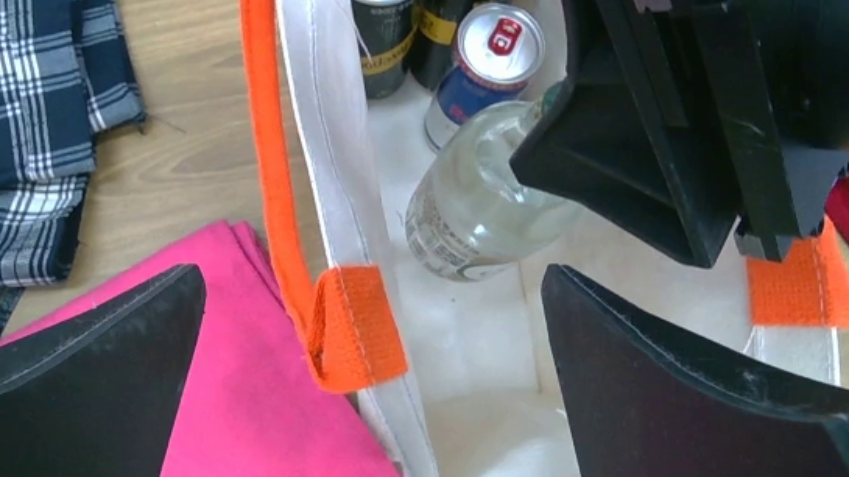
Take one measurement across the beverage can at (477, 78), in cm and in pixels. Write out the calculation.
True size ~ 4.1 cm
Endpoints: (452, 69), (519, 94)
Size in pixels = sqrt((519 - 452)**2 + (94 - 69)**2) = 72 px
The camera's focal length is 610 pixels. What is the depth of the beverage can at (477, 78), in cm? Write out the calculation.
Depth = focal length * true size / size in pixels = 610 * 4.1 / 72 = 34.7 cm
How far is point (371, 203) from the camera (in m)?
0.279
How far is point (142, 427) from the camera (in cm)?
11.5
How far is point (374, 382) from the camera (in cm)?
18.4
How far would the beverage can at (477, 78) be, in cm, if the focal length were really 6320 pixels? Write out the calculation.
Depth = focal length * true size / size in pixels = 6320 * 4.1 / 72 = 359.9 cm
